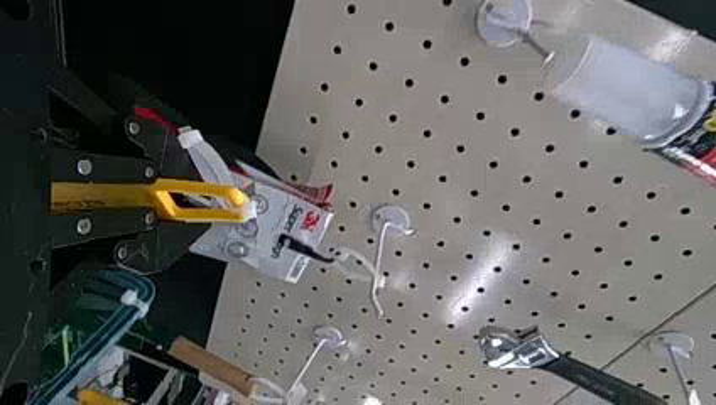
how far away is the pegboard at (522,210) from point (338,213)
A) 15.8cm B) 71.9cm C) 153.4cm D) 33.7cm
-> A
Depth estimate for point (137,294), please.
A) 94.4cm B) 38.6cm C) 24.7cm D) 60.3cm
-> C
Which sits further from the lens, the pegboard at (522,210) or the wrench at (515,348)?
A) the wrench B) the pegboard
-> B
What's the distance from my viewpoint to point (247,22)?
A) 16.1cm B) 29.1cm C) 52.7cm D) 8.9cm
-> B
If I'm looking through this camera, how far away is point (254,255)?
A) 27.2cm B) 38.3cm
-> A
